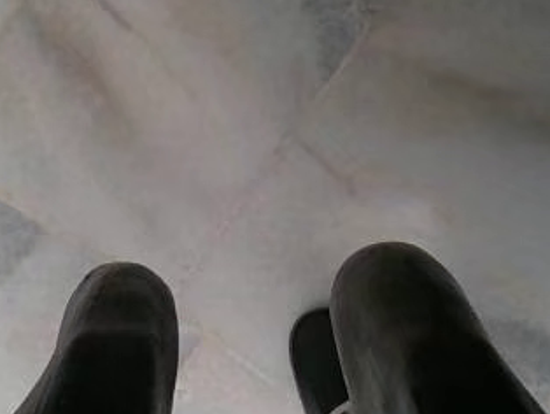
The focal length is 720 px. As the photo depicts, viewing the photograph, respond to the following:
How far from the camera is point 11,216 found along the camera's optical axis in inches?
25.75

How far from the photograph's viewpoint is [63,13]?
658 mm

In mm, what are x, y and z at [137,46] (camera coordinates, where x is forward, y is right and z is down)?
(655, -129, -148)

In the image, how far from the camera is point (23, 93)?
0.657 metres

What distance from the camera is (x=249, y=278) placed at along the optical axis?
2.117 feet

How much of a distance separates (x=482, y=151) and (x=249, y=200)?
20.9 cm

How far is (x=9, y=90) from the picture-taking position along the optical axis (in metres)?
0.658

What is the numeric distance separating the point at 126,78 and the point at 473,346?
613 mm

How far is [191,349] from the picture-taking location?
0.645 metres

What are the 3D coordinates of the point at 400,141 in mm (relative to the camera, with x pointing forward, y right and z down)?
(645, 109, -57)

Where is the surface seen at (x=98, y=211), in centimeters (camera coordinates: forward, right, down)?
(65.2, -16.7, 0.4)

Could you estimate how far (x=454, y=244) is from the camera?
2.102ft

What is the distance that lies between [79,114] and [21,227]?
120 mm

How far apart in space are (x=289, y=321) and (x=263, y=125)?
0.180 meters

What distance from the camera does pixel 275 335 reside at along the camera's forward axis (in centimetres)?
64.3

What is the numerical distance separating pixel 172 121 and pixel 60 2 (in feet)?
0.510

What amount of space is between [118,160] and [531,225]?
37.5 centimetres

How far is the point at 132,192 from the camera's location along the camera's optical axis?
0.651 metres
